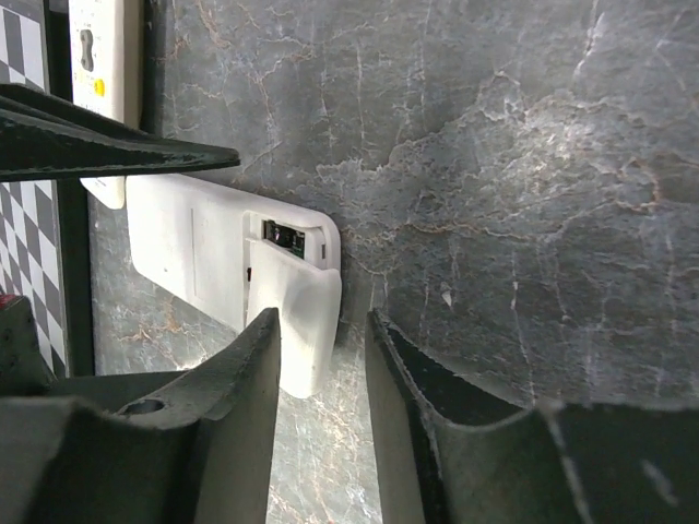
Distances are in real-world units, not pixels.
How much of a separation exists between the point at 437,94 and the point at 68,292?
312mm

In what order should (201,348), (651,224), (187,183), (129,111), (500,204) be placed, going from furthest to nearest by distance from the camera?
(201,348)
(129,111)
(187,183)
(500,204)
(651,224)

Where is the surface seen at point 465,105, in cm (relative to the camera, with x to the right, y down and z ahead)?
(2.9, -3.9, 11.9)

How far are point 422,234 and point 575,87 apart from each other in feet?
0.171

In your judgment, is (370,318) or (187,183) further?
(187,183)

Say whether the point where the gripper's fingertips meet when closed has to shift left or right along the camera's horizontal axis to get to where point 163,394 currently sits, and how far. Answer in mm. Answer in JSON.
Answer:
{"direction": "left", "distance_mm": 24}

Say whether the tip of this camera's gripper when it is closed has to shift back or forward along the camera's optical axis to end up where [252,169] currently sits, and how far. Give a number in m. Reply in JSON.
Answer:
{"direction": "forward", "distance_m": 0.033}

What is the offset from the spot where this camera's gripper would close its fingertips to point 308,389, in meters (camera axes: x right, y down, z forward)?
(-0.005, 0.026, 0.010)

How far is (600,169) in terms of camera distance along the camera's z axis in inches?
4.01

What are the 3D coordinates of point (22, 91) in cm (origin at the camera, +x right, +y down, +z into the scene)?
(-10.7, -5.6, 14.8)

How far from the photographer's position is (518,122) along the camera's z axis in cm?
11.1

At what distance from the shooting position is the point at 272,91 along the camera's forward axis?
16.6cm

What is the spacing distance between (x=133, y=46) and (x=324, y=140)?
0.381 feet

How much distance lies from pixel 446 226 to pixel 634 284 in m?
0.046

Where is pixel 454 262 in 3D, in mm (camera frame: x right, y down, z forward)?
(29, 0, 130)

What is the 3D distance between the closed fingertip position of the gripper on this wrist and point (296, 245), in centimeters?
2.5

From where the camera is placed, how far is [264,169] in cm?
17.8

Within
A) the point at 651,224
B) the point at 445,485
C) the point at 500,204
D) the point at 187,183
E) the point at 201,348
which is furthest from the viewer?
the point at 201,348

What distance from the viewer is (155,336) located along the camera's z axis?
27.8cm

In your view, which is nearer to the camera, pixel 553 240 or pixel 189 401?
pixel 189 401

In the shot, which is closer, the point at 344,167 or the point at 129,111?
the point at 344,167

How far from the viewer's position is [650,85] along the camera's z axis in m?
0.093

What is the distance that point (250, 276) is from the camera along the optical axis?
6.74 inches

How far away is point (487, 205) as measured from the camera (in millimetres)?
121

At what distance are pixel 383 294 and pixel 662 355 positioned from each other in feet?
0.242

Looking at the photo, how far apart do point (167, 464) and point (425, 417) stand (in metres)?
0.041

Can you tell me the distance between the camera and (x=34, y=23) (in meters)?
0.259
